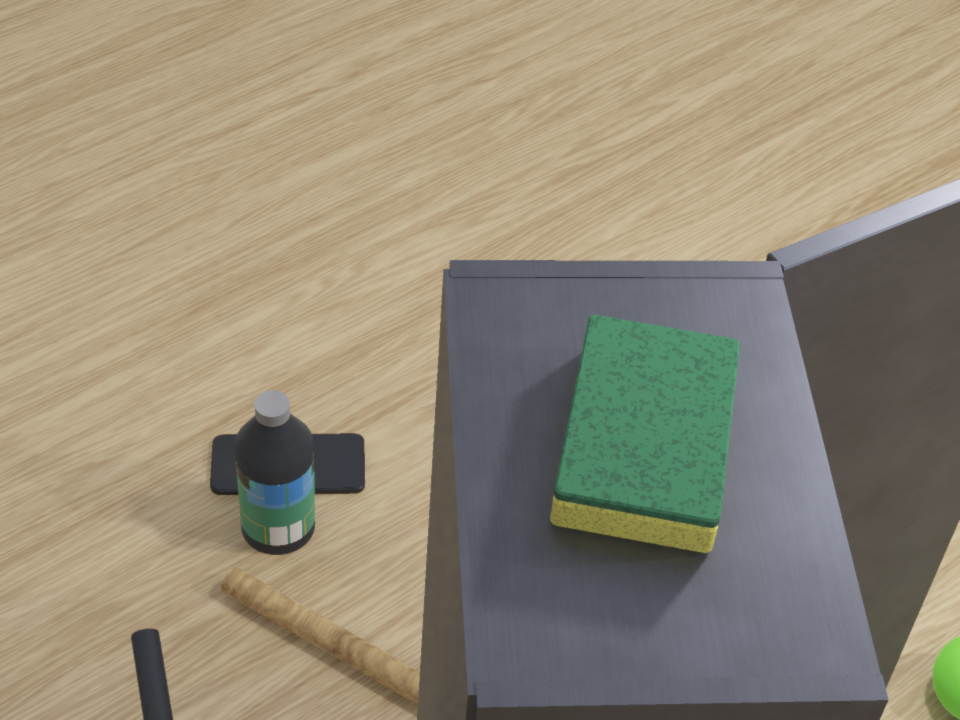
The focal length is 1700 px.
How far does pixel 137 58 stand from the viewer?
2.03 metres

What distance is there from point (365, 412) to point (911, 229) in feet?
2.79

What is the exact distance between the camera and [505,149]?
6.415 feet

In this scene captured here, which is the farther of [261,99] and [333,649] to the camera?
[261,99]

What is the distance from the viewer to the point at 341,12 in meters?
2.11

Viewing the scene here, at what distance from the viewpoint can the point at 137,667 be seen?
1.31m

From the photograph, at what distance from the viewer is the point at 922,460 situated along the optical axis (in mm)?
1119

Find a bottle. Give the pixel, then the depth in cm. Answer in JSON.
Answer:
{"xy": [275, 477], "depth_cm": 147.0}

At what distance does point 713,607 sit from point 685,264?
20.9 cm

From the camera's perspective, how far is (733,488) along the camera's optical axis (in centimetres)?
76.9

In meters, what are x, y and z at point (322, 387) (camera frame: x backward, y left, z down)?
(-1.694, 0.157, 0.027)

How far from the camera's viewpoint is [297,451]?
1.47m

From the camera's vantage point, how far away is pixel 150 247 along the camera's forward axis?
1.81 metres

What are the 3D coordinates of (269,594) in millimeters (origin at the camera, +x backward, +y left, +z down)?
(-1494, 185, 206)

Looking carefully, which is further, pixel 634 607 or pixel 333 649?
pixel 333 649

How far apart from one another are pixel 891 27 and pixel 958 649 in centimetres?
98.1

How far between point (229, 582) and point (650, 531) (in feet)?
2.72

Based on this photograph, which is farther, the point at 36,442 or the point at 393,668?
the point at 36,442
